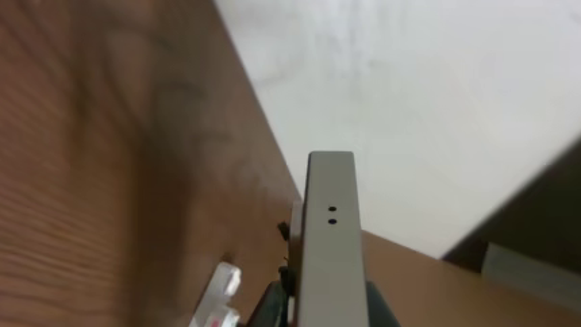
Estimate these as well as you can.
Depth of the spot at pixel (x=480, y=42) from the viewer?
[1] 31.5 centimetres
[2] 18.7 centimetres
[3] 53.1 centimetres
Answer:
[1] 31.5 centimetres
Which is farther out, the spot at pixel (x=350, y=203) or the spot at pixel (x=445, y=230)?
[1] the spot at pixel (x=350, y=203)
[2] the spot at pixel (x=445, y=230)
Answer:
[2] the spot at pixel (x=445, y=230)
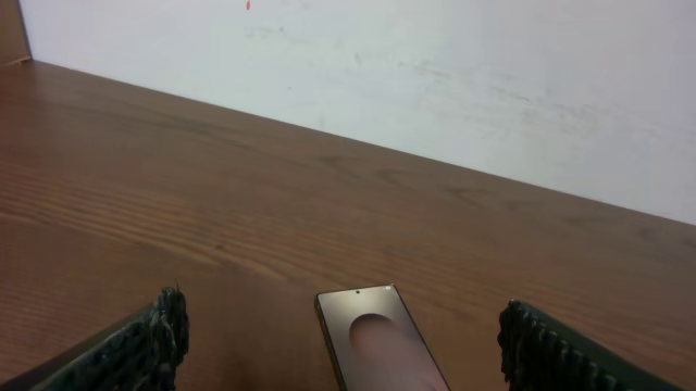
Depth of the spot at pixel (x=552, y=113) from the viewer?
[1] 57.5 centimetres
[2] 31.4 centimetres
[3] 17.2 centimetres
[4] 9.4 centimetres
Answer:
[1] 57.5 centimetres
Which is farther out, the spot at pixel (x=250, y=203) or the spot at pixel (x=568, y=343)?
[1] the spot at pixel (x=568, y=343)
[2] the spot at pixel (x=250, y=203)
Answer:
[2] the spot at pixel (x=250, y=203)
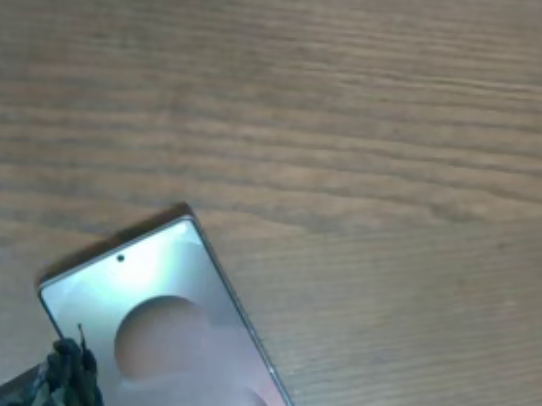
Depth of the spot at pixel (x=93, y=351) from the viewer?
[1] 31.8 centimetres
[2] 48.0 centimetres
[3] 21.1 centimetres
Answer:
[1] 31.8 centimetres
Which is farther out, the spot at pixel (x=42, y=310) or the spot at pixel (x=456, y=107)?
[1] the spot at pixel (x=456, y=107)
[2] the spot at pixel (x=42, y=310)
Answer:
[1] the spot at pixel (x=456, y=107)
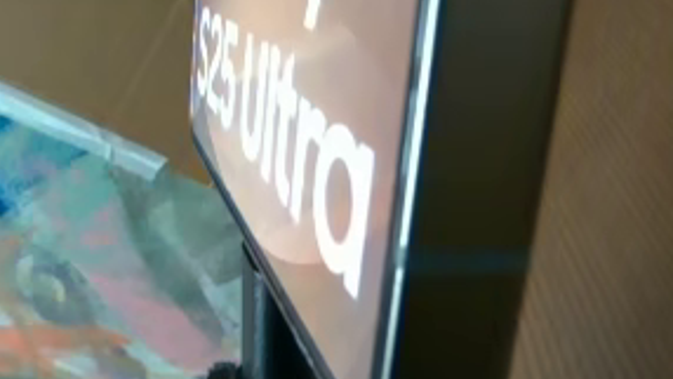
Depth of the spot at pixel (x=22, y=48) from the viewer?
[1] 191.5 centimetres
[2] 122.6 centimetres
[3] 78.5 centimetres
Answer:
[3] 78.5 centimetres
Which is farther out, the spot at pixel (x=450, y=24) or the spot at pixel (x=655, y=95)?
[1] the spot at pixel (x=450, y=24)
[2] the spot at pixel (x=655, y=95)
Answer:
[2] the spot at pixel (x=655, y=95)
